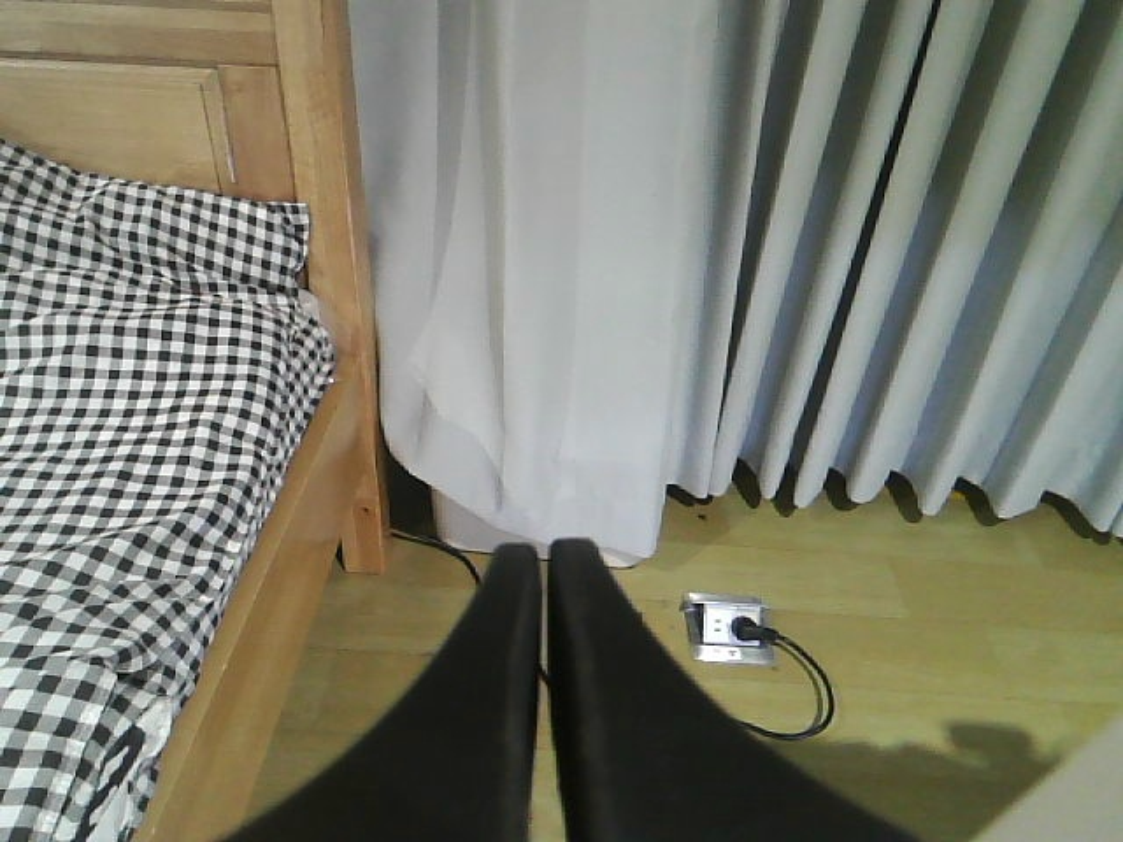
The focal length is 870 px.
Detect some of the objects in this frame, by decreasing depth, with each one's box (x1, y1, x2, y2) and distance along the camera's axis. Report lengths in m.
1. silver floor socket box: [681, 593, 776, 667], 1.260 m
2. black power cable: [732, 617, 837, 742], 1.245 m
3. white curtain: [351, 0, 1123, 560], 1.086 m
4. wooden bed frame: [0, 0, 388, 840], 0.931 m
5. black white checkered bedding: [0, 142, 333, 840], 0.821 m

